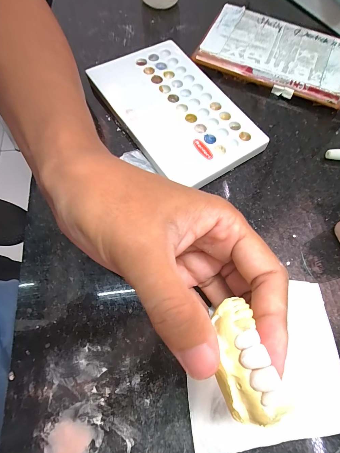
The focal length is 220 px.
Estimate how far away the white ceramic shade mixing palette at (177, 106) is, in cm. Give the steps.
Edge pixels: (115, 59), (227, 173)
True span ≈ 14.3 cm
Apparent span = √((227 - 115)² + (173 - 59)²) = 160 px
Depth = focal length × true span / apparent span = 220 × 14.3 / 160 = 19.7 cm
